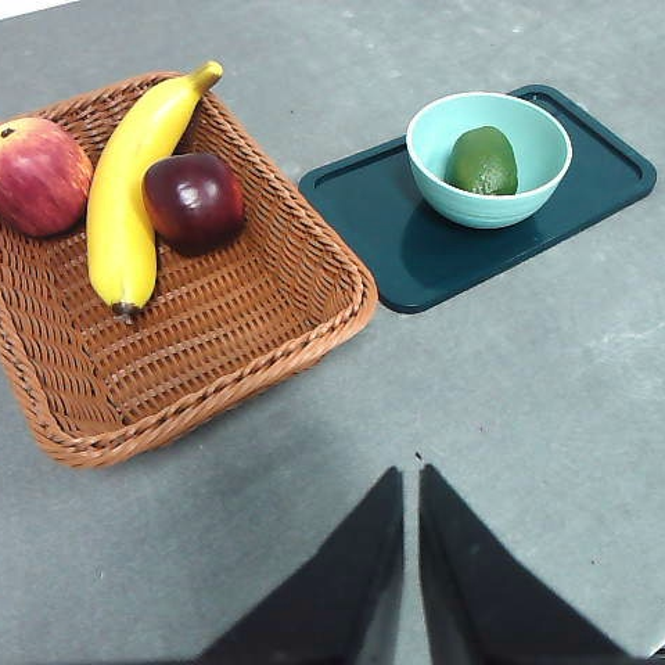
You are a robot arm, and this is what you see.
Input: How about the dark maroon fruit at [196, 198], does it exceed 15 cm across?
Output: No
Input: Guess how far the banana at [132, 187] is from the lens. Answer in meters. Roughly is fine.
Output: 0.43 m
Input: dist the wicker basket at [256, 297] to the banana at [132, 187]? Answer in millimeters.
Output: 110 mm
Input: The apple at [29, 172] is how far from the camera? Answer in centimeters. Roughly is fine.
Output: 40 cm
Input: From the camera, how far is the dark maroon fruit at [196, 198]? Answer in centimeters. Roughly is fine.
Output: 41 cm
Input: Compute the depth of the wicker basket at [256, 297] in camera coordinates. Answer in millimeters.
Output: 430 mm
